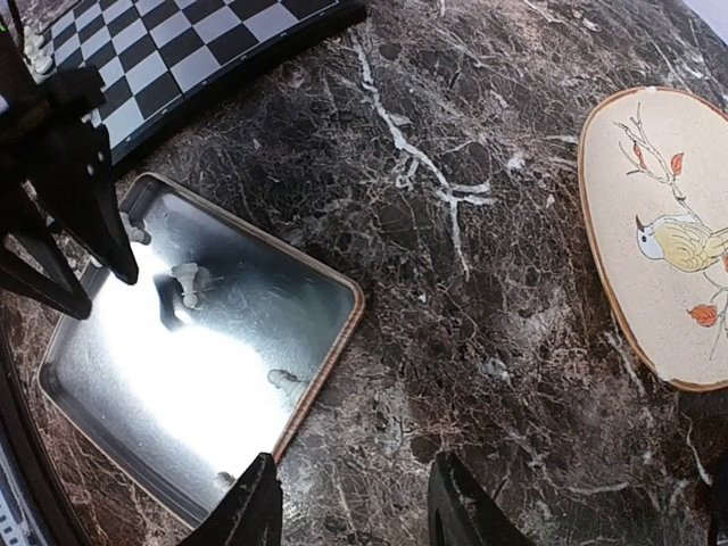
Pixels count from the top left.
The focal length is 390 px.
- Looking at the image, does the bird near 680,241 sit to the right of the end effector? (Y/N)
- Y
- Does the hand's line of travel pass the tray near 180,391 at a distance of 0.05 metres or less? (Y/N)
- N
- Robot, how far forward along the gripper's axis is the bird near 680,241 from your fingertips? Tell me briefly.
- Something like 0.111 metres.
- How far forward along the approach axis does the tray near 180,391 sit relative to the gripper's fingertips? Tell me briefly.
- 0.092 metres in the pointing direction.
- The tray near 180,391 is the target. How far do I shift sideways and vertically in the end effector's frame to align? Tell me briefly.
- The gripper should go 0.101 metres left and 0.062 metres down.
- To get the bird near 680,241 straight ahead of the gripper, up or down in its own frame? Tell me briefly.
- Move the gripper up.
